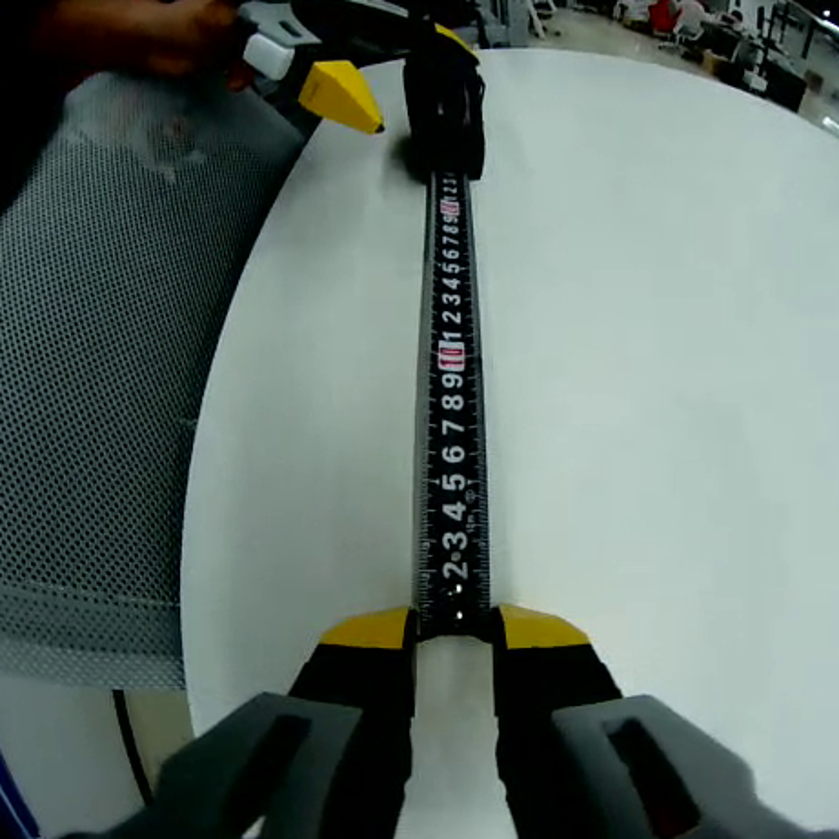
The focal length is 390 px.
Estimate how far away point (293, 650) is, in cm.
12.7
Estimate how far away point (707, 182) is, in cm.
20.4
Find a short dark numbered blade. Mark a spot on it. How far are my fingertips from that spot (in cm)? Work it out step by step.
Where the fingertips would meet: pixel (469, 603), depth ≈ 12.5 cm
Short dark numbered blade: pixel (454, 596), depth ≈ 11.2 cm
Ahead = object depth - fingertip depth = 11.2 - 12.5 = -1.3 cm
Right of the fingertips ≈ -0.5 cm
Down from the fingertips ≈ -0.9 cm
Straight-line distance = √(ahead² + right² + down²) = √((-1.3)² + (-0.5)² + (-0.9)²) = 1.7 cm
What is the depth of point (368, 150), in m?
0.24
